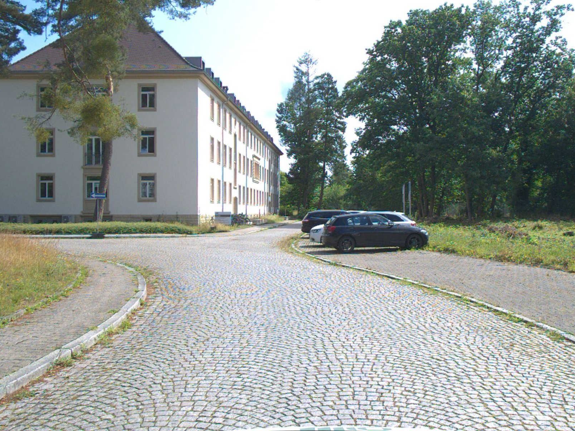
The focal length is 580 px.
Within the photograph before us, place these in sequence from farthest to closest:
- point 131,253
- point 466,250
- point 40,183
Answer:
point 40,183, point 131,253, point 466,250

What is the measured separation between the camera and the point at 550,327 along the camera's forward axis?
7962 mm

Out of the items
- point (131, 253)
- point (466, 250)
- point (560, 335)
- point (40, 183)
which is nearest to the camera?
point (560, 335)

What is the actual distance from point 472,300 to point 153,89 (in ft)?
135

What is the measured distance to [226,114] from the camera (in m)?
59.4

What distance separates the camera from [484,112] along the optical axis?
6038 centimetres

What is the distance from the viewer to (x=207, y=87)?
50.3m

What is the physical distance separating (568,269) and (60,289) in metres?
12.1

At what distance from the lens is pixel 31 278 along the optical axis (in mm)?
10099

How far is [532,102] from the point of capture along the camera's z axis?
63553 mm

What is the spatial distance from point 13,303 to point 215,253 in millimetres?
12743

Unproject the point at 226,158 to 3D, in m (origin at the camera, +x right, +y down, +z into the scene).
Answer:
(-6.18, -5.57, 59.35)

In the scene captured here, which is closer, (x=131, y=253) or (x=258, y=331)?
(x=258, y=331)

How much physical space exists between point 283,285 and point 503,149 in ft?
198

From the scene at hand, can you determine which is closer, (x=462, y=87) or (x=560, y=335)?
(x=560, y=335)

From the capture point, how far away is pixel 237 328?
753 centimetres

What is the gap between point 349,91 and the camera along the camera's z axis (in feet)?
234

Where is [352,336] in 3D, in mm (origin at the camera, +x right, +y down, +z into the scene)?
(786, 1404, 7036)

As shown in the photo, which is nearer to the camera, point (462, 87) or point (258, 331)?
point (258, 331)

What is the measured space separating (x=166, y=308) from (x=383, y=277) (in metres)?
6.10

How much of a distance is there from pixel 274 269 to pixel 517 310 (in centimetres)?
711

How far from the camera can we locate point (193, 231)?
39232 millimetres

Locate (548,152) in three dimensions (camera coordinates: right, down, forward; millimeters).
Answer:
(30190, -6974, 65825)
